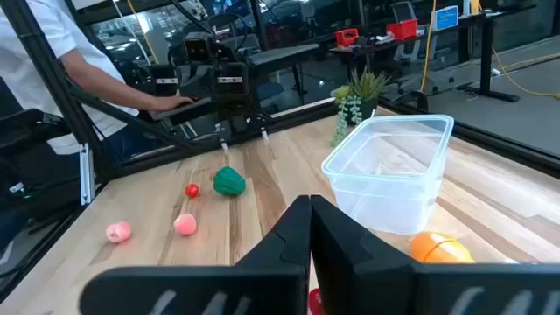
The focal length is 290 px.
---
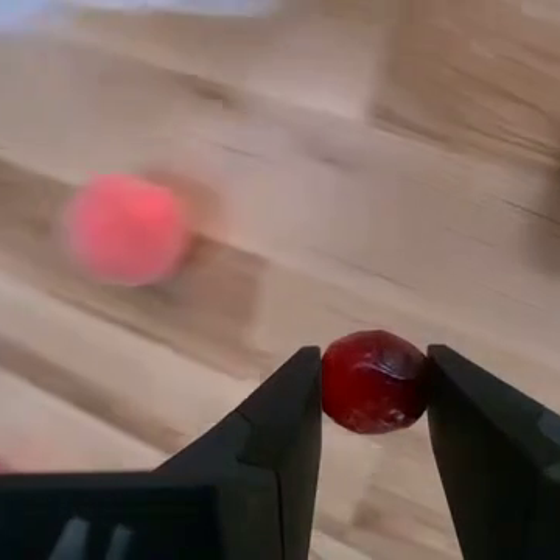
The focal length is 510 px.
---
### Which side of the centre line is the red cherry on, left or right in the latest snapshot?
Right

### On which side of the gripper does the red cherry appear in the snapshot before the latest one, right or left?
Left

